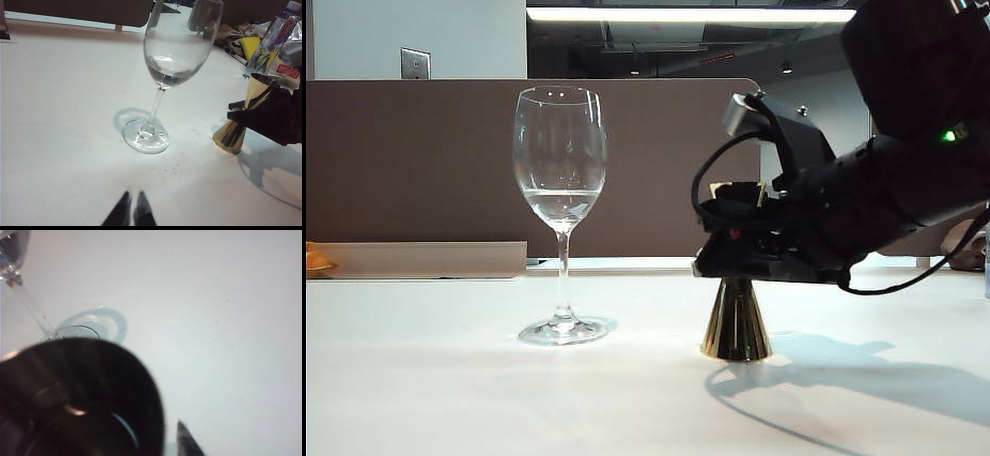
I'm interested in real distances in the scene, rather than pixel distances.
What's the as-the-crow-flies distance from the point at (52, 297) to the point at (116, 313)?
3.9 inches
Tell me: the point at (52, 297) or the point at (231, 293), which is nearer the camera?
The point at (231, 293) is closer to the camera.
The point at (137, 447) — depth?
Roughly 6.0 inches.
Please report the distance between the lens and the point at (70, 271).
The point at (70, 271) sits about 12.6 inches away.
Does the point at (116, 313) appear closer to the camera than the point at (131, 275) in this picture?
yes
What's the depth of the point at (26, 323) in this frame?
It's about 10.0 inches away.
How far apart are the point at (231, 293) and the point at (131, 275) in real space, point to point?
Somewhere around 5.2 inches.
